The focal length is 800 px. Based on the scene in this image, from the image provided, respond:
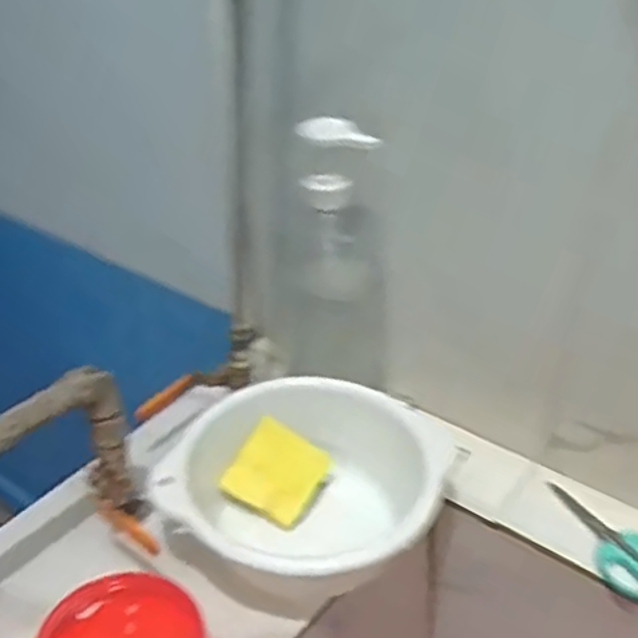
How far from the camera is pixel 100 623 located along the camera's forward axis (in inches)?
22.73

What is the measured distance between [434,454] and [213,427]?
180 mm

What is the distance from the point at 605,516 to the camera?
0.672 meters

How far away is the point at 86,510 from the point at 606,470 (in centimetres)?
44.6

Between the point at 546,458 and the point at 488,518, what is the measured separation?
8.0 centimetres

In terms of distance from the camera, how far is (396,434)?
2.130 ft

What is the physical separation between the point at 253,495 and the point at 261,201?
28.0 cm

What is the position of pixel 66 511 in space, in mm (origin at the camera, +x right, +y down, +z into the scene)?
(-216, 164, 663)

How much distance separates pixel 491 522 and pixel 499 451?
75 mm

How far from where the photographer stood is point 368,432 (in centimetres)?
67.4

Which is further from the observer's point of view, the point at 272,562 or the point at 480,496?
the point at 480,496

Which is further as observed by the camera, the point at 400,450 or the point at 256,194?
the point at 256,194

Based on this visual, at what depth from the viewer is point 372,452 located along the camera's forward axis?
0.665m

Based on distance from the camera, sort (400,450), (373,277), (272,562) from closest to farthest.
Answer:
(272,562) → (400,450) → (373,277)

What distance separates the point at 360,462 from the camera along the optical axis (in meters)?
0.675

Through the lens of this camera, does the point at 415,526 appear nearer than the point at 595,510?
Yes

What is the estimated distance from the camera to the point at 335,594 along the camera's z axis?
60.9 cm

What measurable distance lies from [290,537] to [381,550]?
125 mm

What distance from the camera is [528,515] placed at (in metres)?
0.682

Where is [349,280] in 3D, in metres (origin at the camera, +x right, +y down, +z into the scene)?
(0.027, -0.034, 0.721)

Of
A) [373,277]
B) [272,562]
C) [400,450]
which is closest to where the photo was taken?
[272,562]

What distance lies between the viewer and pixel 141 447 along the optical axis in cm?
74.4

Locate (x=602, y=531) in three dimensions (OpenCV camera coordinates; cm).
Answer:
(23.1, 17.4, 66.2)
